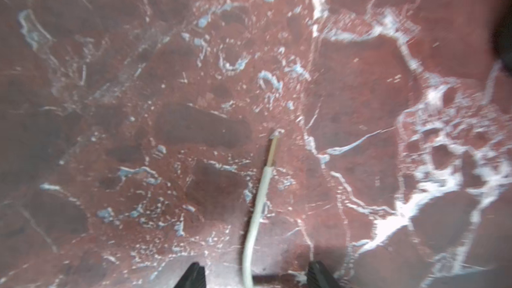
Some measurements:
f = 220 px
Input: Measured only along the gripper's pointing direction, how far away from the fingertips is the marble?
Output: approximately 0.056 m
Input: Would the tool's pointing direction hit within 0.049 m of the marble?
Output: no
